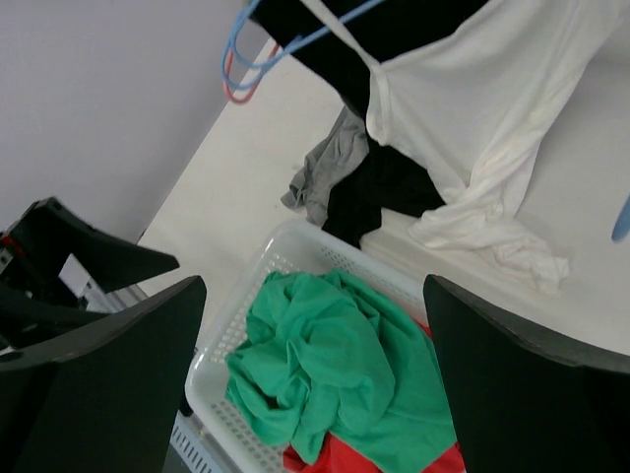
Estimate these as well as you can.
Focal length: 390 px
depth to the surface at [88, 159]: 0.69 m
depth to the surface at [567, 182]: 0.45 m
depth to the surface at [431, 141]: 0.40 m
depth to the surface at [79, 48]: 0.61 m
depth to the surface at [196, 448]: 0.56 m
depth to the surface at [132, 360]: 0.09 m
